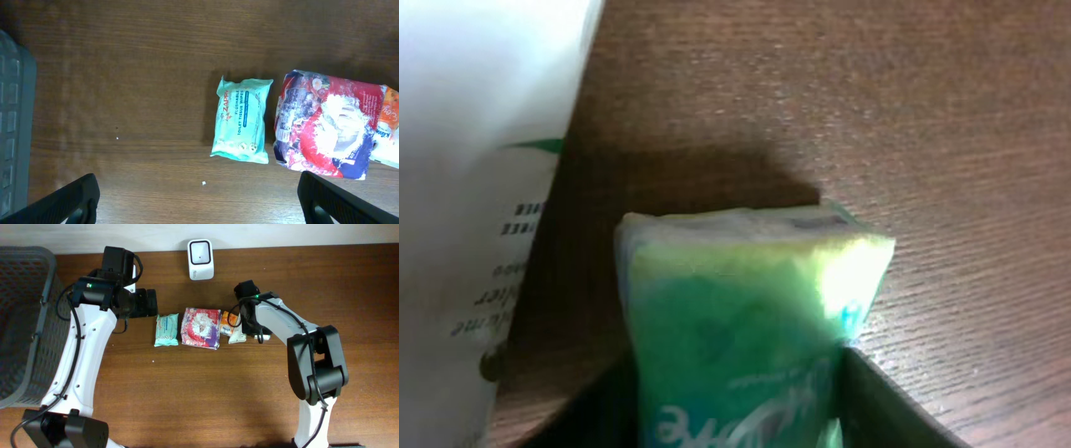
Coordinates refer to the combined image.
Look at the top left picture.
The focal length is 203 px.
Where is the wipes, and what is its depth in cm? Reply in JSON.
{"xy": [241, 118], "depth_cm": 27.8}
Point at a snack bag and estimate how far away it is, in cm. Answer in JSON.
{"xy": [327, 128], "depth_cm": 25.7}
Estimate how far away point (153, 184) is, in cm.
31.9
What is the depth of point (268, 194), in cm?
32.2
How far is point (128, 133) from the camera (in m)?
0.32
